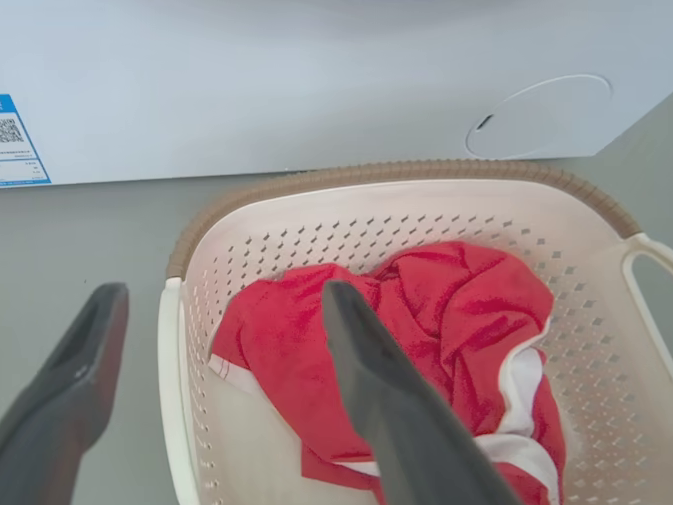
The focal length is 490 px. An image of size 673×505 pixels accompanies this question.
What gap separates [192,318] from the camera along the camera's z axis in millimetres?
301

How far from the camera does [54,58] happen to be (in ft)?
0.882

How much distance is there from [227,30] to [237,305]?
0.677ft

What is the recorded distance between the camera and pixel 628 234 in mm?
346

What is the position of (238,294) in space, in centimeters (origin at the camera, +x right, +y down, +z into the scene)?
(-7.8, 3.3, 38.5)

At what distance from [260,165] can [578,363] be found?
28.2 centimetres

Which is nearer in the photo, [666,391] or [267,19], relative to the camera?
[267,19]

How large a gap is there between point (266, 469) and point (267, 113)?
26.9 centimetres

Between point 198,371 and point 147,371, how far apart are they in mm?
79

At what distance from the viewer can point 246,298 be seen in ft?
1.273

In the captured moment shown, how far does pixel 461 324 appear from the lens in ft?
1.194

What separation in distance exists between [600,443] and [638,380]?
0.053 m

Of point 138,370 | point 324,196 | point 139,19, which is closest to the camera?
point 139,19

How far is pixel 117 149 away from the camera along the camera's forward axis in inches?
14.39

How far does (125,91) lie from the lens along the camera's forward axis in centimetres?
31.0

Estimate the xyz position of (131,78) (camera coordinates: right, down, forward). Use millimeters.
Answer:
(-134, -115, 298)

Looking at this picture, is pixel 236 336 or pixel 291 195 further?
pixel 236 336

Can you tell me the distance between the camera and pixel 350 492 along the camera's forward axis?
381 millimetres

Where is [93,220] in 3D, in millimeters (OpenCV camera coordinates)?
(-222, -29, 418)

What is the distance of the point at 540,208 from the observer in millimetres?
372

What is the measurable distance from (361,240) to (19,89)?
0.268m

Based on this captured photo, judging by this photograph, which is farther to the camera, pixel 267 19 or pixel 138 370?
pixel 138 370

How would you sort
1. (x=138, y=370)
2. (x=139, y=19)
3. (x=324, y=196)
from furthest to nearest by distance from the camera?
(x=138, y=370) > (x=324, y=196) > (x=139, y=19)
